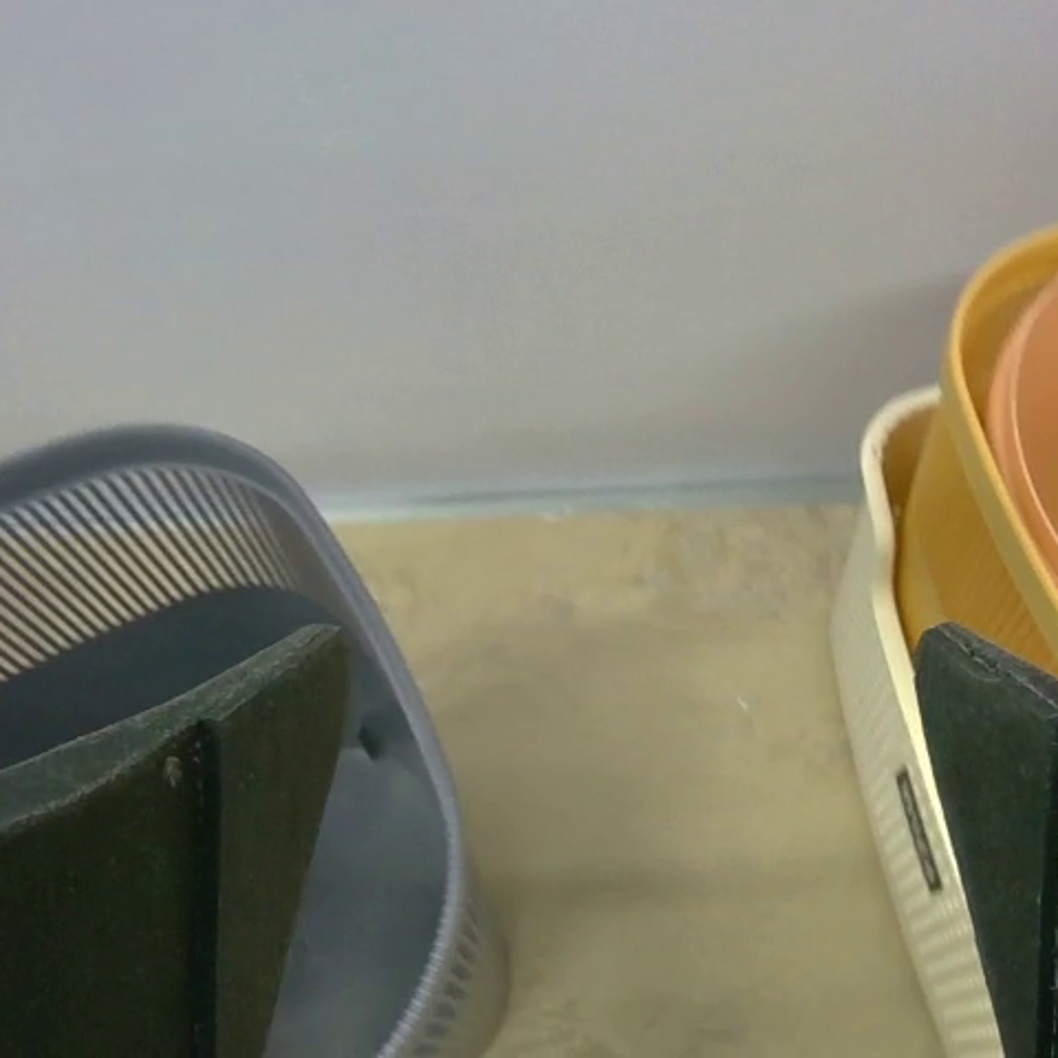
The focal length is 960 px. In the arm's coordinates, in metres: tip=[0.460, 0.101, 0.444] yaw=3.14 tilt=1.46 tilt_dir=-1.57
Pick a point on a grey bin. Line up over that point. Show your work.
Grey bin: pixel (133, 545)
Where the gripper would land: (656, 995)
Gap right in the picture ≈ -0.199 m
Gap up in the picture ≈ 0.130 m
Picture right, in the arm's axes = (cos(yaw), sin(yaw)) = (cos(3.14), sin(3.14)) = (-1.000, 0.002)
Picture up, in the arm's axes = (-sin(yaw), cos(yaw)) = (-0.002, -1.000)
Move = gap right × picture right + gap up × picture up = -0.199 × (-1.000, 0.002) + 0.130 × (-0.002, -1.000) = (0.199, -0.130) m
New position = tip + move = (0.460, 0.101) + (0.199, -0.130) = (0.659, -0.029) m
Distance to move = √(0.199² + (-0.130)²) = 0.238 m
Lined up before moving (within 0.02 m)? 0.238 ≥ 0.02, so no
